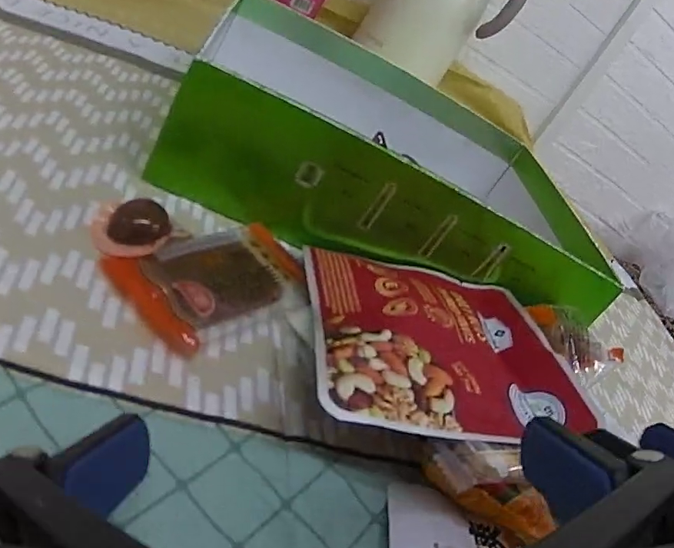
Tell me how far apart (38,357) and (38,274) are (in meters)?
0.038

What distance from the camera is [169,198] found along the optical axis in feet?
0.885

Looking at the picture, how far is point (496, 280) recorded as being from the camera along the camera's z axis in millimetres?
312

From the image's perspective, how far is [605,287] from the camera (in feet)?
1.047

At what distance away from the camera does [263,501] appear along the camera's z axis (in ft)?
0.569

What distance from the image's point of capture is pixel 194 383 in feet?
0.639

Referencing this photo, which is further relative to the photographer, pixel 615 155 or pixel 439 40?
pixel 615 155

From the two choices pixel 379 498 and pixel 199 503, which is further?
pixel 379 498

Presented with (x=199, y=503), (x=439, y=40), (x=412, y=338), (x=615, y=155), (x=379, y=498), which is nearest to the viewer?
(x=199, y=503)

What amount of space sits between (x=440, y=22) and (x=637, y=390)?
492 millimetres

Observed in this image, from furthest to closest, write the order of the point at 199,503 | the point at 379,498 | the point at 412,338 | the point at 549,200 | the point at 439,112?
the point at 439,112 → the point at 549,200 → the point at 412,338 → the point at 379,498 → the point at 199,503

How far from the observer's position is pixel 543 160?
0.949 metres

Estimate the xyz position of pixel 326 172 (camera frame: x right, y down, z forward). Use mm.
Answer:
(-5, -48, 268)

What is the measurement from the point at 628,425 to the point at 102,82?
1.360 ft

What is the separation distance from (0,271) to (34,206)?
43mm

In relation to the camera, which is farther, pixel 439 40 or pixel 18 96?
pixel 439 40

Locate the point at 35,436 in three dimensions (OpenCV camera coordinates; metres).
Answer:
(-0.089, 0.047, 0.147)

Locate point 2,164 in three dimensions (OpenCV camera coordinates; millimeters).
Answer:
(-148, -49, 220)

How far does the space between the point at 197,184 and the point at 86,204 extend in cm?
5.8

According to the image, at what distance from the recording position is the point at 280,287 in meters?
0.254

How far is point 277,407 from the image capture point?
0.208 meters

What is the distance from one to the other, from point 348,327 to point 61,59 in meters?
0.257

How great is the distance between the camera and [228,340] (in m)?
0.221
